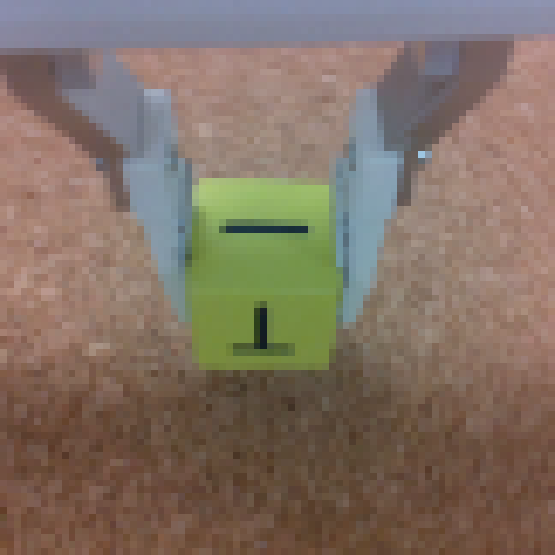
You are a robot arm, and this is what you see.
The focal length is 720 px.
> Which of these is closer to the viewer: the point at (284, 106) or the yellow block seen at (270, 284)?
The yellow block seen at (270, 284)
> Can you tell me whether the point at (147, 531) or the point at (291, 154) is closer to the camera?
The point at (147, 531)
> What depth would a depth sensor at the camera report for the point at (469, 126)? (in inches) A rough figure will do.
11 in
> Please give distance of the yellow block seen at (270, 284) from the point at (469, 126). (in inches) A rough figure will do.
6 in
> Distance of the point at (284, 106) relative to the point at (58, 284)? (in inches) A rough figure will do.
5 in
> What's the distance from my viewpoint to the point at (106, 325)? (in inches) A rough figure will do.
8 in
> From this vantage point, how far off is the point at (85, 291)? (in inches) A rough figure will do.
9 in
